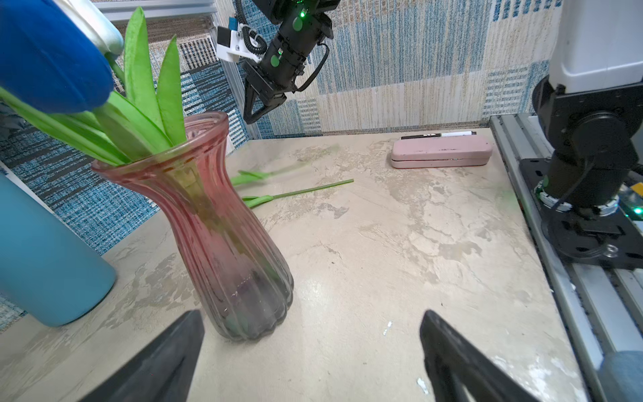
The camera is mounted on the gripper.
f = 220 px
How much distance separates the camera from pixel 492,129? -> Around 50.6 centimeters.
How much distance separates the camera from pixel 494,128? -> Around 50.1 centimeters.
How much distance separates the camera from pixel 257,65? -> Around 37.0 centimeters.
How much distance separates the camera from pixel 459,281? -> Around 25.4 centimeters.
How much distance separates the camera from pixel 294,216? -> Around 41.9 centimeters.
